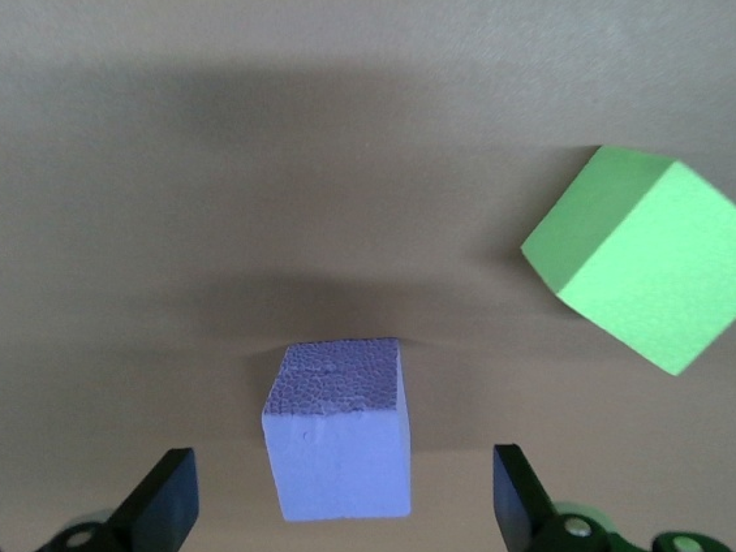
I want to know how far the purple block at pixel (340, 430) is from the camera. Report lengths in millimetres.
209mm
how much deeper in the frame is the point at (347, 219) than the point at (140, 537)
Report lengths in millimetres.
121mm
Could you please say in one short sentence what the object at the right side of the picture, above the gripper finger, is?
It is a light green foam-like cube.
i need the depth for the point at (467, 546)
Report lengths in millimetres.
309mm
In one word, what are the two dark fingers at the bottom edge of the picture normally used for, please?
Gripping
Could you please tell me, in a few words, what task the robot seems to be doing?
Picking up a block
